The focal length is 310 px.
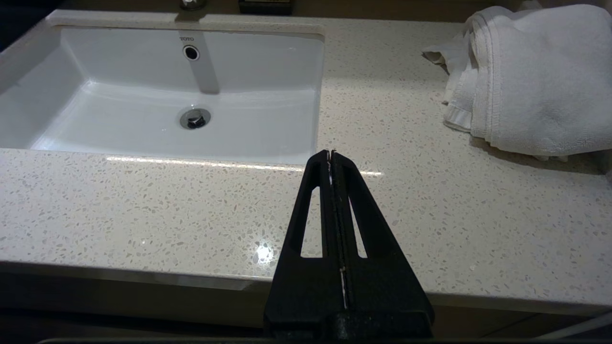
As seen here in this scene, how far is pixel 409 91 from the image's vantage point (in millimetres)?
383

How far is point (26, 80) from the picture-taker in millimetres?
495

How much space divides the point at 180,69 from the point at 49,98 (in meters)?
0.225

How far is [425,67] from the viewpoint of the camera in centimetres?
41.3

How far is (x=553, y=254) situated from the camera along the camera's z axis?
0.249m

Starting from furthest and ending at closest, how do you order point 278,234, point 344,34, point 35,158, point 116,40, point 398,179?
1. point 116,40
2. point 344,34
3. point 35,158
4. point 398,179
5. point 278,234

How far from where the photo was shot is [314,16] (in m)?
0.515

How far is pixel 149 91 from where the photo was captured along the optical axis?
613mm

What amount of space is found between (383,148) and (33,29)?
0.608 metres

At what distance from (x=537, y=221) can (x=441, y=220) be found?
3.30 inches

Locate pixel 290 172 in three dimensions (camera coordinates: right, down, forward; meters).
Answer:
(-0.018, -0.001, 0.312)

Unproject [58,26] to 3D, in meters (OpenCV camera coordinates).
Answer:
(-0.443, -0.260, 0.540)

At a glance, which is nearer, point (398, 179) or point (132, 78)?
point (398, 179)

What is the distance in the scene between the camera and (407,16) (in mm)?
504

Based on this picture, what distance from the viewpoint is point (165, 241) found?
26.9 centimetres

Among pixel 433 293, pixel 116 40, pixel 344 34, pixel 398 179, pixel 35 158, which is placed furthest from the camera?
pixel 116 40

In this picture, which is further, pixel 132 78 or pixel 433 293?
pixel 132 78

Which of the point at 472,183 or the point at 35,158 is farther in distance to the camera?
the point at 35,158

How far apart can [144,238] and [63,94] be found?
0.465 metres

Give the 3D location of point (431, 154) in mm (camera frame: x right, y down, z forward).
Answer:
(129, -20, 320)

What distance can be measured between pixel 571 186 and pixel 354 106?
9.06 inches

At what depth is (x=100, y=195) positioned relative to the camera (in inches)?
11.99

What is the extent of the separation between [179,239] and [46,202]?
0.498 feet
